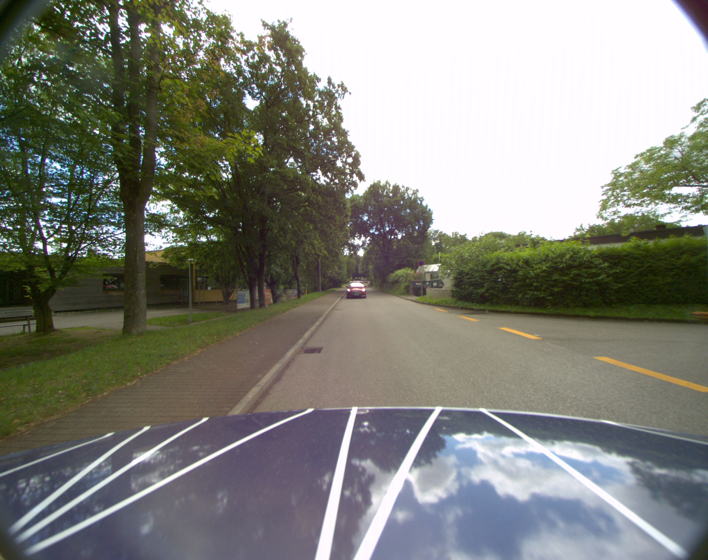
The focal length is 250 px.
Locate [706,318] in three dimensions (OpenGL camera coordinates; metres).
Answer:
(10.99, -1.13, -7.77)

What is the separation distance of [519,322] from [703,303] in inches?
236

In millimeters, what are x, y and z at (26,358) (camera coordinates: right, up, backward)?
(-11003, -2534, -8330)

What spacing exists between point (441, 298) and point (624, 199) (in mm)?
14272

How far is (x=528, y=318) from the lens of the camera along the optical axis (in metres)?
10.1

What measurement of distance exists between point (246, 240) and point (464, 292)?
444 inches

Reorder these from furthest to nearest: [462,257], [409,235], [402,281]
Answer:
[409,235] → [402,281] → [462,257]

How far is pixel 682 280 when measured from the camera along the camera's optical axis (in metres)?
8.64

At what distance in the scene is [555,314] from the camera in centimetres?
1003

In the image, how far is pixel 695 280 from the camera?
8497 millimetres

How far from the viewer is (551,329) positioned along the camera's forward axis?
773 cm

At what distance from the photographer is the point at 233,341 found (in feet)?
21.7

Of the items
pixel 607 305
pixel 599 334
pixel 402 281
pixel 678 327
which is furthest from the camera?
pixel 402 281

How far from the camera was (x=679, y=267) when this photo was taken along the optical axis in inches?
337

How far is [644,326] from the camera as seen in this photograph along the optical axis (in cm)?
799

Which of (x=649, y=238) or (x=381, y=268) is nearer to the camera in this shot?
(x=649, y=238)

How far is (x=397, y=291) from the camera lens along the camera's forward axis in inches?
1108

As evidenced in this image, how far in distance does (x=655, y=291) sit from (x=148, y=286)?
32.0 metres

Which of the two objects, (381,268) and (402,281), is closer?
(402,281)

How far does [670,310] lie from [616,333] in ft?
13.1

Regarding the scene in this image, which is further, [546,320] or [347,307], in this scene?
[347,307]

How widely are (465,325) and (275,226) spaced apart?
26.6ft

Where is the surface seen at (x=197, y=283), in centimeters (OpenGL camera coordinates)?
(-1665, -5, -2615)
